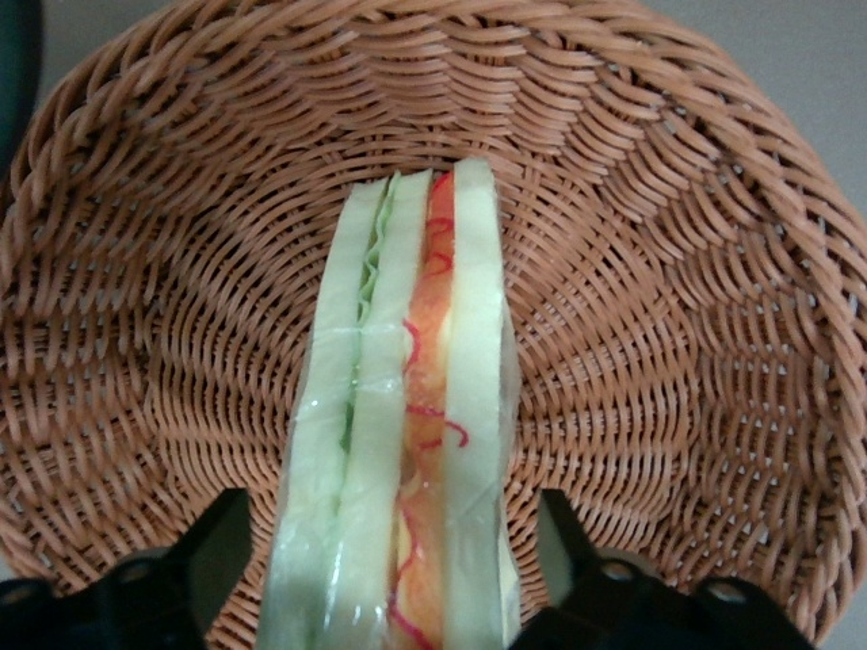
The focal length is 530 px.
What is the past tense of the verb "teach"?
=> Taught
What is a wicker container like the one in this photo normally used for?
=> It is normally used for holding or carrying things such as food or household items.
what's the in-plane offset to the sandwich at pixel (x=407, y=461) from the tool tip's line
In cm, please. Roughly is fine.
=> 1 right / 3 up
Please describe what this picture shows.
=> A sandwich in clear wrapping, with green and orange-red fillings, sits in a round brown woven basket, with two dark gripper fingers at the bottom of the view.
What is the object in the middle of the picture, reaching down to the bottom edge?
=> A wrapped sandwich
